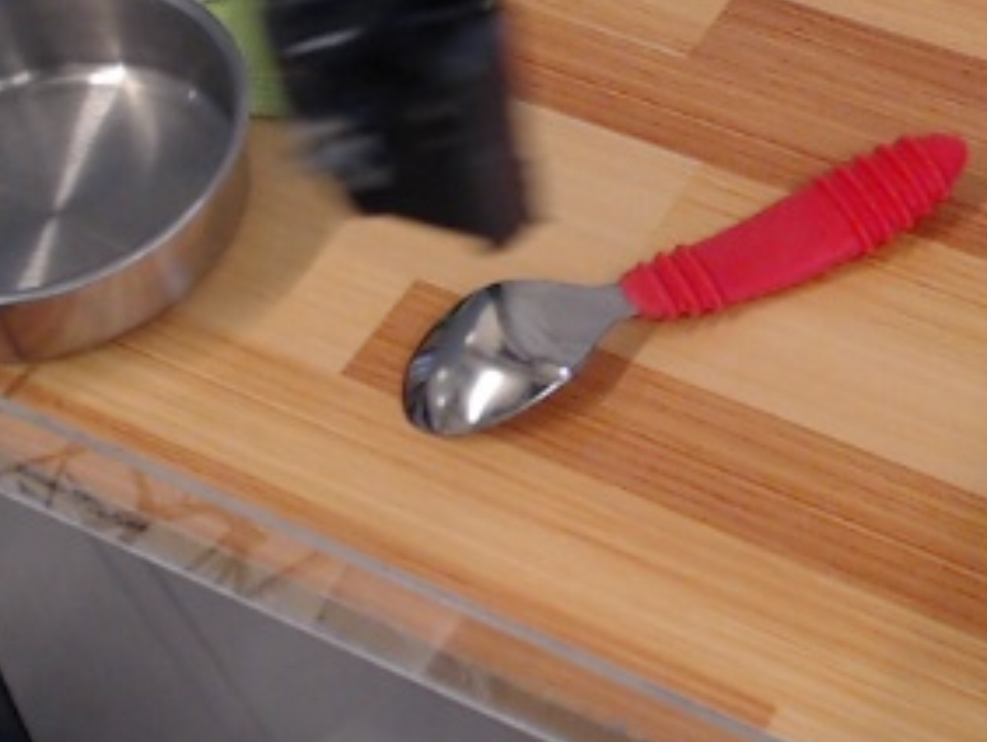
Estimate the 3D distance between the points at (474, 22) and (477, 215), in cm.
3.5
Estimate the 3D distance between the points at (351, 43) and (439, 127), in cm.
2.6
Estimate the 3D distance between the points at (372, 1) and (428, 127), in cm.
2.8
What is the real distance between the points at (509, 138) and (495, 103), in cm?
1.1
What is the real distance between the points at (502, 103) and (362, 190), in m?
0.037
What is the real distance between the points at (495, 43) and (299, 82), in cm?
2.5
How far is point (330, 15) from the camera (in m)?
0.228
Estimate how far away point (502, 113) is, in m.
0.258
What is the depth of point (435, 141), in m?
0.255
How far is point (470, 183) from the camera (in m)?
0.262
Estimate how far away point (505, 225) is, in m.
0.278
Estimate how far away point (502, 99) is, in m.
0.256
